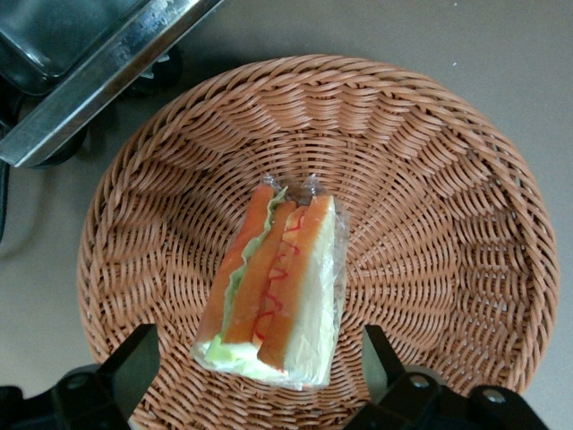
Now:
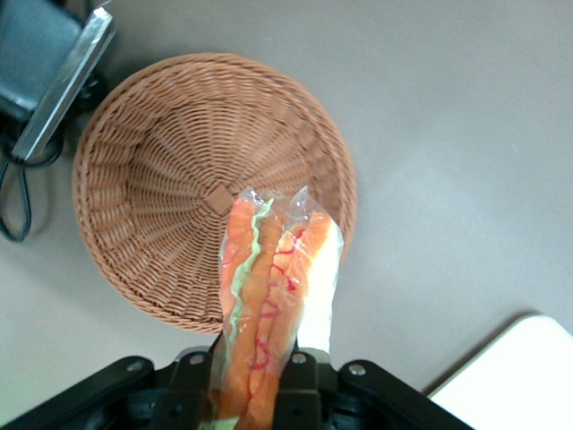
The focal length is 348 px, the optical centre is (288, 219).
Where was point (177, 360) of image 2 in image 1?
on the gripper
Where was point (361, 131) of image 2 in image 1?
hidden
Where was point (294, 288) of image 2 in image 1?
moved
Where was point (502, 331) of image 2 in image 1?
out of view
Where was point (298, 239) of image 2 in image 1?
moved
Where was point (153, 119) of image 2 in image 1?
[243, 139]
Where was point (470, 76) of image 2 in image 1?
out of view
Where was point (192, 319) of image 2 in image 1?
out of view
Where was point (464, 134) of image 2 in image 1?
out of view
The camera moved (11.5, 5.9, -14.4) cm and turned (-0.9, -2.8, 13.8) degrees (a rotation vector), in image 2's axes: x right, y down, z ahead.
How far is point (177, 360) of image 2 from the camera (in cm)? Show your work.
In image 1: it moves with the camera, so can't triangulate
Estimated depth ≈ 11.8 cm
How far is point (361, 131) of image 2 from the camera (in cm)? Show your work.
In image 1: hidden, so can't triangulate
Estimated depth ≈ 38.8 cm
